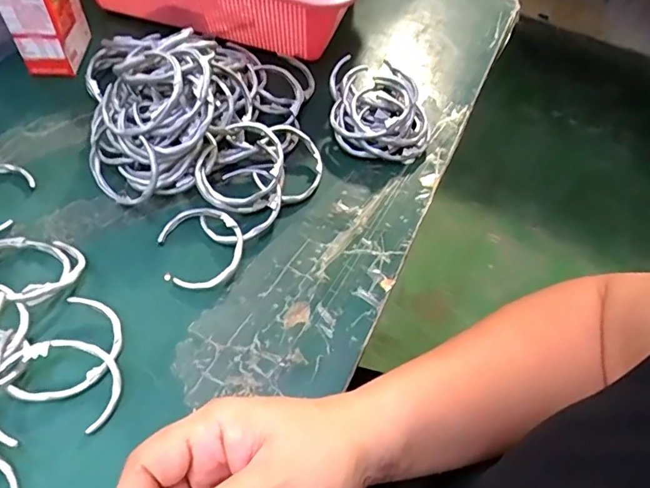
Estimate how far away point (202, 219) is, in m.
0.335
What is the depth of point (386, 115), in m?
0.407
